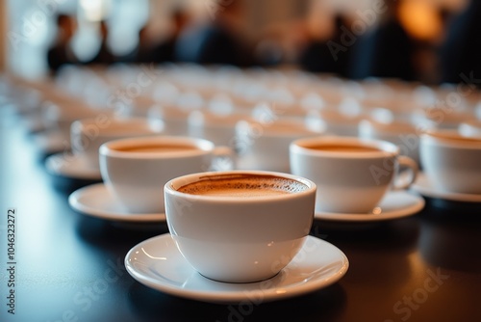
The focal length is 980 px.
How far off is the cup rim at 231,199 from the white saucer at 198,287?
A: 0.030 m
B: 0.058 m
B
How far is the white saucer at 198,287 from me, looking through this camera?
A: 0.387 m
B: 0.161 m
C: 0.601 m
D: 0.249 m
C
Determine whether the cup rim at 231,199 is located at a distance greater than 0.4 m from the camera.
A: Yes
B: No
A
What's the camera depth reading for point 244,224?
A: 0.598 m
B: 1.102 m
A
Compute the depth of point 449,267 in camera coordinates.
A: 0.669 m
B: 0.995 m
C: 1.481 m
A
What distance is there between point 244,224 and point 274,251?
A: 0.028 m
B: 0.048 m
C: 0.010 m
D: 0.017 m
A
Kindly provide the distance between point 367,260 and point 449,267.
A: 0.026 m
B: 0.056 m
B
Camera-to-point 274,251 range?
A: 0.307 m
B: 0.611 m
B
